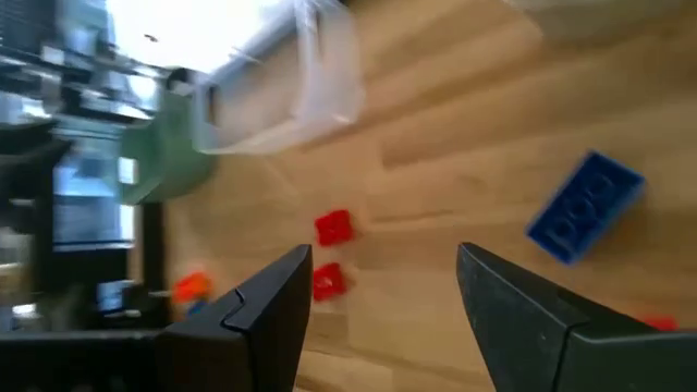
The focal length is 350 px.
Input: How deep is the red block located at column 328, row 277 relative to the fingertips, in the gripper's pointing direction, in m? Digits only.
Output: 0.205
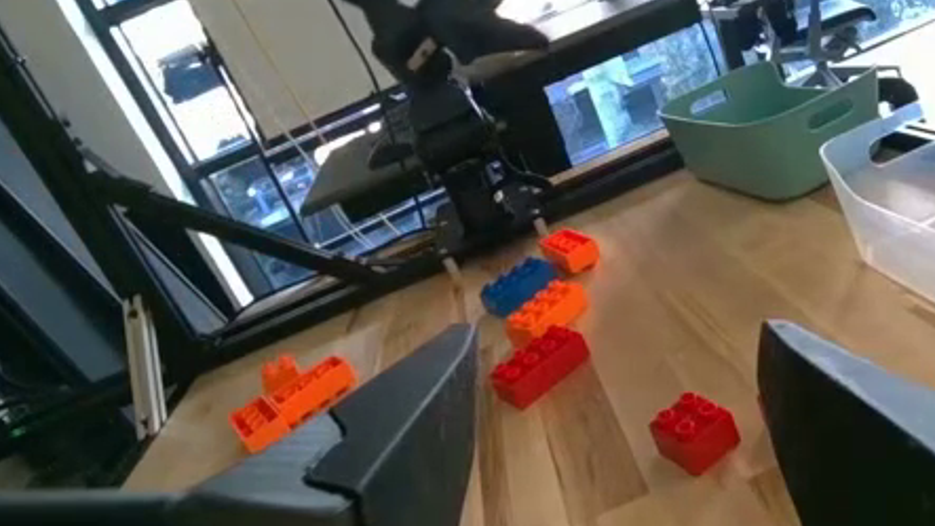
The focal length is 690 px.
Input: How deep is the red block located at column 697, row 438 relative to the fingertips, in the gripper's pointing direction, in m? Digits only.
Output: 0.186
